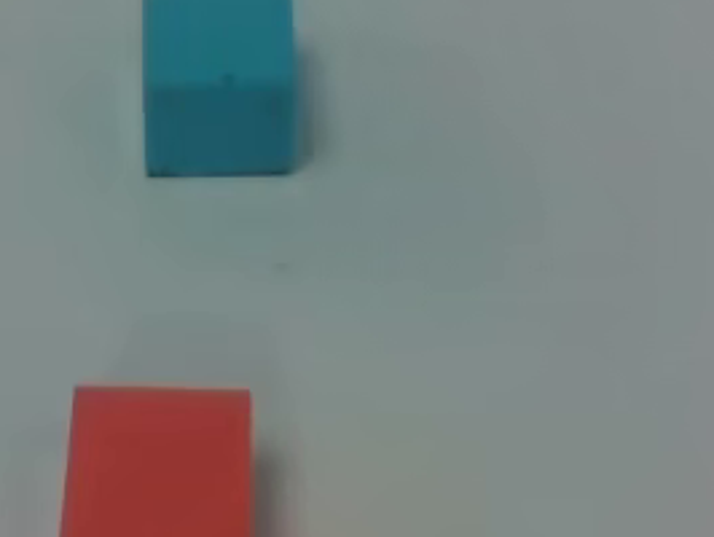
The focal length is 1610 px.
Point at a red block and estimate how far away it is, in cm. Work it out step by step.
Position in the image: (157, 527)
Edge pixels: (66, 506), (251, 510)
Size in pixels = √((251 - 66)² + (510 - 506)²) = 185 px
True size ≈ 3.7 cm
Depth = focal length · true size / size in pixels = 1610 · 3.7 / 185 = 32.2 cm
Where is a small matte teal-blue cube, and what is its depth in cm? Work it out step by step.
Position in the image: (216, 25)
Edge pixels: (146, 73), (296, 73)
Size in pixels = 296 - 146 = 150 px
True size ≈ 3.7 cm
Depth = focal length · true size / size in pixels = 1610 · 3.7 / 150 = 39.7 cm
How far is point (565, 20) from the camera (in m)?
0.449
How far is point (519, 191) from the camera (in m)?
0.412
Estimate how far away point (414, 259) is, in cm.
40.0
